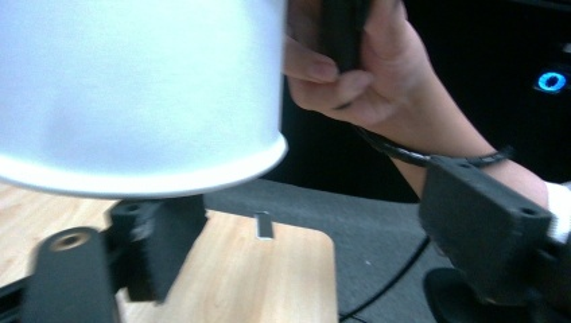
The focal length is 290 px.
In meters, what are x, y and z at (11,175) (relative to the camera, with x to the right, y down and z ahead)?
(-0.072, 0.004, 0.077)

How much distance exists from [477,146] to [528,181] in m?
0.066

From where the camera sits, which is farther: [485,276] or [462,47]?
[462,47]

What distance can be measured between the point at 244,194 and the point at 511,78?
3.841 ft

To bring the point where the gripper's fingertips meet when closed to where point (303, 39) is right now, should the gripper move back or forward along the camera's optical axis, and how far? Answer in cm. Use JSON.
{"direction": "forward", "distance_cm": 6.2}

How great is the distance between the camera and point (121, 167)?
0.218 feet

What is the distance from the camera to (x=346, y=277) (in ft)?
3.732

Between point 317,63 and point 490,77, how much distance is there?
0.979 m

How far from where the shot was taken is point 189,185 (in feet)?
0.234

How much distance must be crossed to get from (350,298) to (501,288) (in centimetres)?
110.8

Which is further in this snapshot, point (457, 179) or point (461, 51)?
point (461, 51)

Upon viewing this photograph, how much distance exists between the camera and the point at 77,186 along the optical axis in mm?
79

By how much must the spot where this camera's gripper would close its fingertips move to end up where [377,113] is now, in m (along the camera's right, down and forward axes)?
(0.055, -0.041, 0.090)

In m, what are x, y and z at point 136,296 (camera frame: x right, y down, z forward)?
(-0.036, 0.032, 0.070)

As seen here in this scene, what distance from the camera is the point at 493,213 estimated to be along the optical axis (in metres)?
0.073

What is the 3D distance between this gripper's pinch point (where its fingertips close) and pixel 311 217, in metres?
1.342

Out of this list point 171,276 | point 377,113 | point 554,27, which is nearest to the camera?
point 171,276

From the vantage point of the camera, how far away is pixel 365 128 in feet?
0.748

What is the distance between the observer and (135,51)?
0.063 m

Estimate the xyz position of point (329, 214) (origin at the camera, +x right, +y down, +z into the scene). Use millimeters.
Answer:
(218, 264, 1463)

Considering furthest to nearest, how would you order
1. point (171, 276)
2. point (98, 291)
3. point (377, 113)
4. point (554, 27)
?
point (554, 27) → point (377, 113) → point (171, 276) → point (98, 291)

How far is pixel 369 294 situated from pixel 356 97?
107.6 cm

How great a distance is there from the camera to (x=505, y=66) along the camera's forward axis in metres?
0.872

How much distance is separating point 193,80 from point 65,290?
0.047 m

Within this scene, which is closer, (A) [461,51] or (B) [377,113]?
(B) [377,113]

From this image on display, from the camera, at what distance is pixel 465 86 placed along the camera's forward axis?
3.031 ft

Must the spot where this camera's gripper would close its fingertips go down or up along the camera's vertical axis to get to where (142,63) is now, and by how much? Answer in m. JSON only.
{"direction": "up", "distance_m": 0.028}
